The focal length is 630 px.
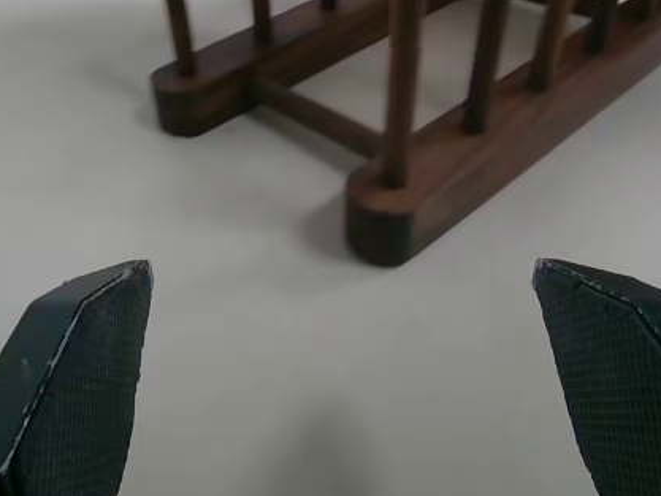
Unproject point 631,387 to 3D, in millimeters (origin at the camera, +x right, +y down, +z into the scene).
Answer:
(36, 17, 78)

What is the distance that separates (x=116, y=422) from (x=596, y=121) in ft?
0.651

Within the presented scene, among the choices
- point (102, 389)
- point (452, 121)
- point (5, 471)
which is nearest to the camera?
point (5, 471)

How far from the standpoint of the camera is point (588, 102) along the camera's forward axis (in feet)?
0.712

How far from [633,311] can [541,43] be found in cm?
14.4

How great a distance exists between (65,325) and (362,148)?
0.135 m

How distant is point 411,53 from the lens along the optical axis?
144 mm

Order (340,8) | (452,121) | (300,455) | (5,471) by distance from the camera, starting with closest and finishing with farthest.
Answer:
(5,471) < (300,455) < (452,121) < (340,8)

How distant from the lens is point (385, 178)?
0.166m

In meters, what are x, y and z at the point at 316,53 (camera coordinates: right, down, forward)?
(-0.006, -0.078, 0.249)

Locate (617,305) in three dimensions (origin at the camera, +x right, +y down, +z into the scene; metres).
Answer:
(0.036, 0.007, 0.081)

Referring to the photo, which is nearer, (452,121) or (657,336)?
(657,336)

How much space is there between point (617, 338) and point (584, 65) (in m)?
0.167

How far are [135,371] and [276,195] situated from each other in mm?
107

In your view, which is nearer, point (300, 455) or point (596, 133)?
point (300, 455)

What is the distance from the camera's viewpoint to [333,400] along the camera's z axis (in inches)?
5.36

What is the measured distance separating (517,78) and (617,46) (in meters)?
0.047

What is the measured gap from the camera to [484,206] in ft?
0.625

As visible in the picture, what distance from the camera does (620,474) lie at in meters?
0.081

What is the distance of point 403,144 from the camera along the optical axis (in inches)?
6.25

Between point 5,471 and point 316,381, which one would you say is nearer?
point 5,471

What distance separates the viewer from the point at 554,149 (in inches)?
8.34

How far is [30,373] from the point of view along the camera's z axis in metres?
0.064
